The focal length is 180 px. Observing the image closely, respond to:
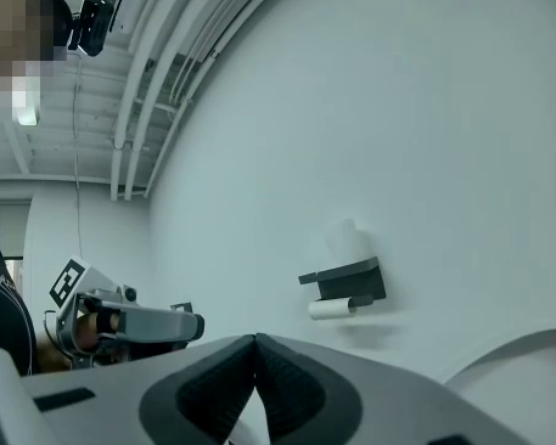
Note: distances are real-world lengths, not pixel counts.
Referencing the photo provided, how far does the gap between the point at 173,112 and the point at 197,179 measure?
0.741 m

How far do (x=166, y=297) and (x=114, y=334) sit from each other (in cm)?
176.9

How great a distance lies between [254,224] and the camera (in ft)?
2.277

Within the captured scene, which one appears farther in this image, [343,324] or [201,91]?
[201,91]

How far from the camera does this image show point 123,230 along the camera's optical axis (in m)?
1.818

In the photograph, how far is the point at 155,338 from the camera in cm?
11.5

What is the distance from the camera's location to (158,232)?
1.699 meters

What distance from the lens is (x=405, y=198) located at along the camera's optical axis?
0.374 meters

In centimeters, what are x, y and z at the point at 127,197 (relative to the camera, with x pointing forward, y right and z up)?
(192.3, -191.8, 37.6)

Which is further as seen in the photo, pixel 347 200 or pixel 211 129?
pixel 211 129

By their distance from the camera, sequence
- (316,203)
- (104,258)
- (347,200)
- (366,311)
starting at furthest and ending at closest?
(104,258)
(316,203)
(347,200)
(366,311)

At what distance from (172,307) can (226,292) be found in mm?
628

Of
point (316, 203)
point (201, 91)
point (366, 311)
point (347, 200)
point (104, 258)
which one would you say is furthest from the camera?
point (104, 258)

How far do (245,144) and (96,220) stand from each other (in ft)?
7.261

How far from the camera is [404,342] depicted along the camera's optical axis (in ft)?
1.066

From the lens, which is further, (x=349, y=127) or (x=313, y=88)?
(x=313, y=88)

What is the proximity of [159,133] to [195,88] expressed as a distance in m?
0.944

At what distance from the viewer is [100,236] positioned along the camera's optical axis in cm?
158.6

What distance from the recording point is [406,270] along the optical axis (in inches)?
13.98

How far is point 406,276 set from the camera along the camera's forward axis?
13.89 inches

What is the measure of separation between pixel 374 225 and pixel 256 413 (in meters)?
0.930

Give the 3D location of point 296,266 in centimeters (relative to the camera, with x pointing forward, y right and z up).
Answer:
(55.1, 5.7, -13.4)

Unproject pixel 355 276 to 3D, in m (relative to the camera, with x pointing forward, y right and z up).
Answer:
(0.427, 0.193, -0.129)
